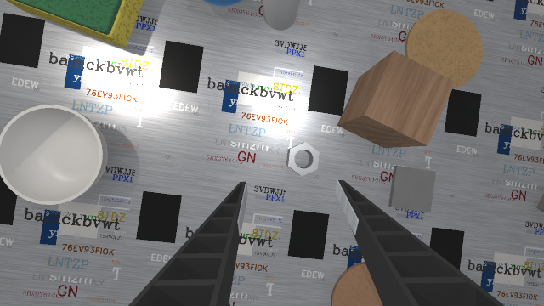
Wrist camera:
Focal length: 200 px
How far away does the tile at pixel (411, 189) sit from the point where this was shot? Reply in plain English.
Estimated at 23.8 centimeters.
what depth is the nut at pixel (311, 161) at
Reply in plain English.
Looks like 22.5 centimeters.
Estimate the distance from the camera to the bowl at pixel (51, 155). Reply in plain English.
21.5 centimeters, roughly.
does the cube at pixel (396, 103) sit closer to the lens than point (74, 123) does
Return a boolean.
true
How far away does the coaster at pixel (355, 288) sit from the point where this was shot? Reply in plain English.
Maybe 23.4 centimeters.
